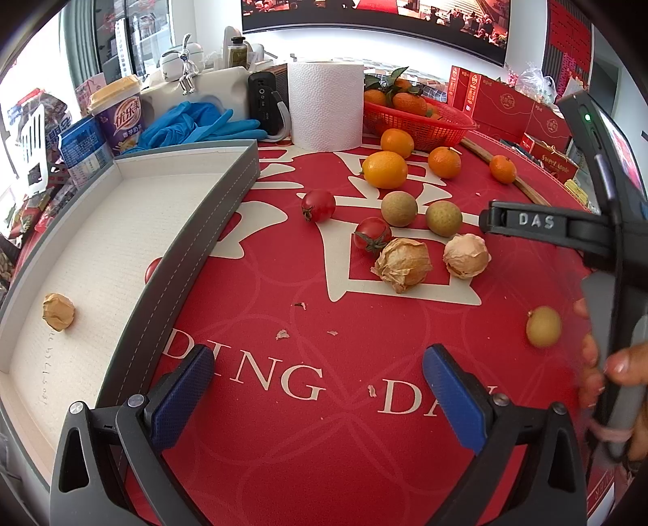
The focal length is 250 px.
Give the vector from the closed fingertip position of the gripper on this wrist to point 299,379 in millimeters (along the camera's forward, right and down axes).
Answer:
(-23, -8, 13)

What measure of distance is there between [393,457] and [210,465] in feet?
0.267

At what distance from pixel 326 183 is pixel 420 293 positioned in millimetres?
123

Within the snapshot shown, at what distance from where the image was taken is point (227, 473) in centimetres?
7.8

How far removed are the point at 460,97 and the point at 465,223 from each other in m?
1.498

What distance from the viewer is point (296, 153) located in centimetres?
24.0

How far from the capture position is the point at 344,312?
5.07 inches

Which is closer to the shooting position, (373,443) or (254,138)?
(373,443)

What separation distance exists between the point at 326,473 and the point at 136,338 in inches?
4.04

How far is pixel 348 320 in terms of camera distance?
126 millimetres

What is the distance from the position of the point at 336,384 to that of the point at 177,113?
32.4 cm

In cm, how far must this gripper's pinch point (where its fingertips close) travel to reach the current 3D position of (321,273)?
3.9

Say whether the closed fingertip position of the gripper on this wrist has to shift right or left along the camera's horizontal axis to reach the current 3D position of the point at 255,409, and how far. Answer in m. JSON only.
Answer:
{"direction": "left", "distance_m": 0.028}

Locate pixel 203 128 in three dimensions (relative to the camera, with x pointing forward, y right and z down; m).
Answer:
(0.222, -0.129, -0.166)

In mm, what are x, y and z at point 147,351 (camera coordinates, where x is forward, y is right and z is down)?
(97, -84, 37)

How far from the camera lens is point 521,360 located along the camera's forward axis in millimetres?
105

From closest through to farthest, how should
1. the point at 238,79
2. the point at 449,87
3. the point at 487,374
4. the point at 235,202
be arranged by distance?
1. the point at 487,374
2. the point at 235,202
3. the point at 238,79
4. the point at 449,87

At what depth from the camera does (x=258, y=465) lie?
0.269 feet

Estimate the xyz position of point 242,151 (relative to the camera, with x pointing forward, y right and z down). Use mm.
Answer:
(190, -65, -108)

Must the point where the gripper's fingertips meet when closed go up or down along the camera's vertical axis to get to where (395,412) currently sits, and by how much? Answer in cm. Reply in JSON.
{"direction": "down", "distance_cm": 2.7}

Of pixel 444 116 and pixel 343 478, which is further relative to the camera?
pixel 444 116

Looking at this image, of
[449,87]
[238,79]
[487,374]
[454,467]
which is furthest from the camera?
[449,87]

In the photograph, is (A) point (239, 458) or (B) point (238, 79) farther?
(B) point (238, 79)

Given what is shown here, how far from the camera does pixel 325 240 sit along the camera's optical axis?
0.161 m

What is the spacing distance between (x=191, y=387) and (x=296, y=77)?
10.23 inches

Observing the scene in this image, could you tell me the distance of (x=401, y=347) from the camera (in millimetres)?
116

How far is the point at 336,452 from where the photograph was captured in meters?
0.087
